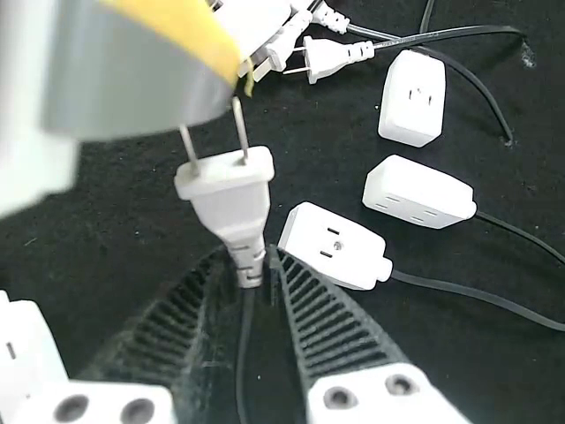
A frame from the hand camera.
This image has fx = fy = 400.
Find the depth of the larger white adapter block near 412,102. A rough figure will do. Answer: about 22 centimeters
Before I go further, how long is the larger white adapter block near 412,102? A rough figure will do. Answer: about 5 centimeters
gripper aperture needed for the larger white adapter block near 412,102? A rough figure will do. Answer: about 3 centimeters
